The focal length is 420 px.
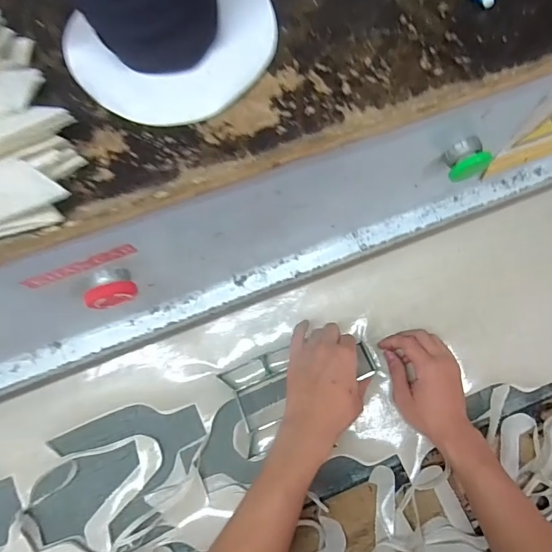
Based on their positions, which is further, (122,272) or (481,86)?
(122,272)

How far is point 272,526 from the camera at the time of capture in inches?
14.03

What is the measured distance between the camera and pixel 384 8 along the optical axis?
29.5 cm

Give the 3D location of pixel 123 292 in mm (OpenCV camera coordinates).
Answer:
(-118, 15, 353)

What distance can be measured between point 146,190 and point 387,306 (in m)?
0.38

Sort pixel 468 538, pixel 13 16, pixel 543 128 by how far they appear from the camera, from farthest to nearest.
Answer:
1. pixel 468 538
2. pixel 543 128
3. pixel 13 16

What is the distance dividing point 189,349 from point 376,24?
16.57 inches

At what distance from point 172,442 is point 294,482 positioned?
0.698ft

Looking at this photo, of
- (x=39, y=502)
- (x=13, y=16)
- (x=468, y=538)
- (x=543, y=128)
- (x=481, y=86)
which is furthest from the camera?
(x=39, y=502)

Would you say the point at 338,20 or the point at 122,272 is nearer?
the point at 338,20

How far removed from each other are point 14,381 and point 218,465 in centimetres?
23.9

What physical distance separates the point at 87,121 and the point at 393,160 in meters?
0.35

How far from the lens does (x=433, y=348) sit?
0.48 m

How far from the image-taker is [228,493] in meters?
0.50

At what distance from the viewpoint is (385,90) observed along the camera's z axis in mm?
273

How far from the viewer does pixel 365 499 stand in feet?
1.62

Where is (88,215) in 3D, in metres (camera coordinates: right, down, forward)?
(-0.110, -0.035, 0.271)

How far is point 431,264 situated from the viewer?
1.815 feet

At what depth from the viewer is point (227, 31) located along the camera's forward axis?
0.29 metres

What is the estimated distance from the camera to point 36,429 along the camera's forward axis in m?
0.55

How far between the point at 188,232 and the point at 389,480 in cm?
41.4

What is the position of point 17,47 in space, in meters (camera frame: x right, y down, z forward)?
(-0.165, -0.148, 0.305)
